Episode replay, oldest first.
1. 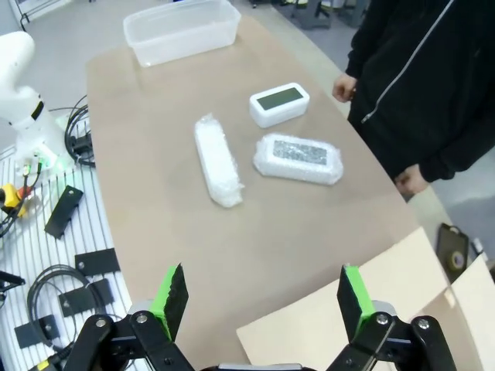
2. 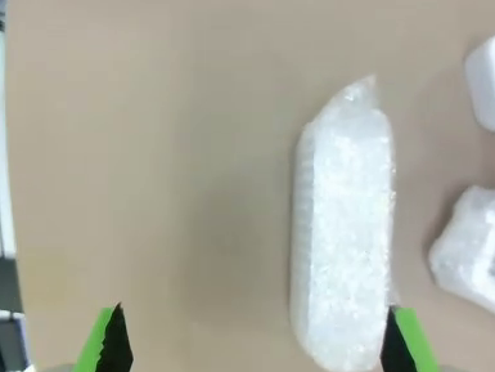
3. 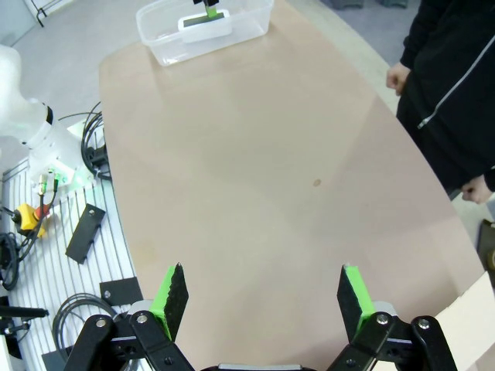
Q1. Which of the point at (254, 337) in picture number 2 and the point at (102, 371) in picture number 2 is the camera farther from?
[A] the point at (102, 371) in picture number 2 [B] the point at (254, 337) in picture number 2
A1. [B]

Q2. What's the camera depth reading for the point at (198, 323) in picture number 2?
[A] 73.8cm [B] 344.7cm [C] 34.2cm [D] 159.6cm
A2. [C]

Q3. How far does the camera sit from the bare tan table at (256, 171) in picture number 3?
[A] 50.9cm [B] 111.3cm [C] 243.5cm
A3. [A]

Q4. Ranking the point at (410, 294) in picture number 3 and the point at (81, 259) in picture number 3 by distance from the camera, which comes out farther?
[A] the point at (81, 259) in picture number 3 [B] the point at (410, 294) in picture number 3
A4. [A]

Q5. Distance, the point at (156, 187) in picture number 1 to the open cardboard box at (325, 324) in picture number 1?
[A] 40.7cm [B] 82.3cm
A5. [A]

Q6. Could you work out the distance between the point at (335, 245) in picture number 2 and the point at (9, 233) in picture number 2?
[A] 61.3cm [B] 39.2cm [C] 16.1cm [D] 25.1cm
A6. [B]

